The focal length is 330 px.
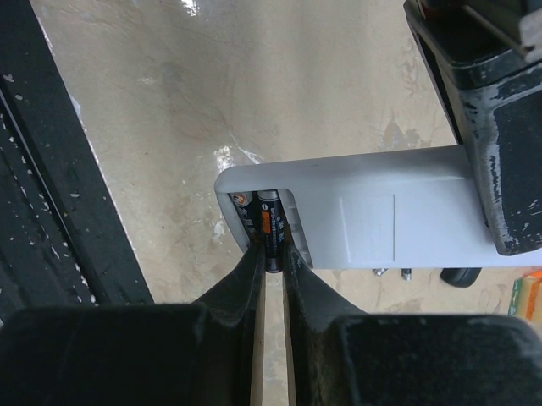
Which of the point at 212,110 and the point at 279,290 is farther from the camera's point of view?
the point at 279,290

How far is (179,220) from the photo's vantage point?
0.919 feet

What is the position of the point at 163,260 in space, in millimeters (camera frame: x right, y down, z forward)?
(-97, 45, 284)

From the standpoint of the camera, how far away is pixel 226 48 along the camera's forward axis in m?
0.253

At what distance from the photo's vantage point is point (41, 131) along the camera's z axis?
0.226 metres

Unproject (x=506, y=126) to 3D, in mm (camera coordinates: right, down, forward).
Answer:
(44, -16, 64)

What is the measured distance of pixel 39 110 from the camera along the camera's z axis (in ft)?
0.730

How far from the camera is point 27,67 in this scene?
214mm

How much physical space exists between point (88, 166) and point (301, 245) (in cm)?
19.2

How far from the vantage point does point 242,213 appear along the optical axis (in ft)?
0.441

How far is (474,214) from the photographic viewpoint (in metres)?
0.109

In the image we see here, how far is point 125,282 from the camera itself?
0.280 meters

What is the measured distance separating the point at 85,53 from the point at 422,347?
26.5 cm

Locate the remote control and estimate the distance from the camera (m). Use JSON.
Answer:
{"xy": [381, 207], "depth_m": 0.113}

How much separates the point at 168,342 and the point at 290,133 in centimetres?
27.5

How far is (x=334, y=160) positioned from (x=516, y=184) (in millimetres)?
52

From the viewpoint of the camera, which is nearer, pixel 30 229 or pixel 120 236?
pixel 30 229

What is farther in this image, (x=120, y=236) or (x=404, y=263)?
(x=120, y=236)
